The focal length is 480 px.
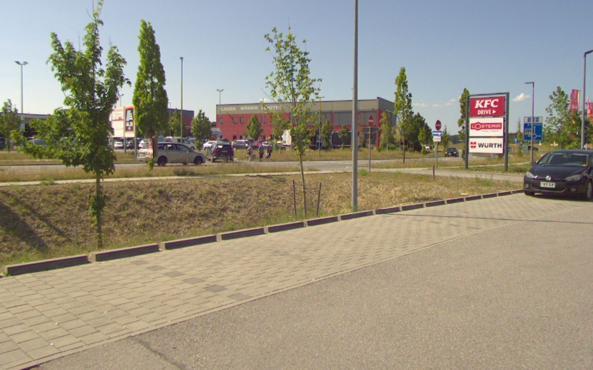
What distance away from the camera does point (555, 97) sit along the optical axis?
34998mm

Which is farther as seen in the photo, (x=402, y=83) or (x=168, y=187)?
(x=402, y=83)

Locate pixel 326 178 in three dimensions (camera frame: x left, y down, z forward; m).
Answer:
(-1.23, -0.28, 21.04)

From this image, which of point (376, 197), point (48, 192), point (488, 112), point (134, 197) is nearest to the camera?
point (48, 192)

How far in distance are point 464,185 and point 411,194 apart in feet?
10.3

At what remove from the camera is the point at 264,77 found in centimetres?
1652

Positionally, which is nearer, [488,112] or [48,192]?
[48,192]

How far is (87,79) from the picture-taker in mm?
10473

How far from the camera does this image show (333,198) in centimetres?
1898

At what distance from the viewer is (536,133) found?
76222 mm

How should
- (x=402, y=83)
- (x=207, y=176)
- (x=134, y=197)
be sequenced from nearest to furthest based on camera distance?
(x=134, y=197) → (x=207, y=176) → (x=402, y=83)

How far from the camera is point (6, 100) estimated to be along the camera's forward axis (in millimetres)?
39509

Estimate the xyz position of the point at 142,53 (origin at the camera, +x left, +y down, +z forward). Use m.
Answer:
(6.96, -5.69, 20.82)

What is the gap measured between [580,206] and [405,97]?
74.9ft

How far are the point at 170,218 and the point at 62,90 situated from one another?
565cm

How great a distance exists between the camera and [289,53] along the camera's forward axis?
51.7 feet

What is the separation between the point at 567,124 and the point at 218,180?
28070 mm

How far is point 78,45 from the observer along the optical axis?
35.2 ft

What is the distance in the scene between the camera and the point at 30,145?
34.3ft

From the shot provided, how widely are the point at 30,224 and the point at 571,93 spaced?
3472 centimetres

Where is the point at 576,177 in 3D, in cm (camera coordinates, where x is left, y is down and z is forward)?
(-822, -25, 1523)

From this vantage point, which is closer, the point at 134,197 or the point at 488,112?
the point at 134,197

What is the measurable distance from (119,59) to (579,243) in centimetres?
952
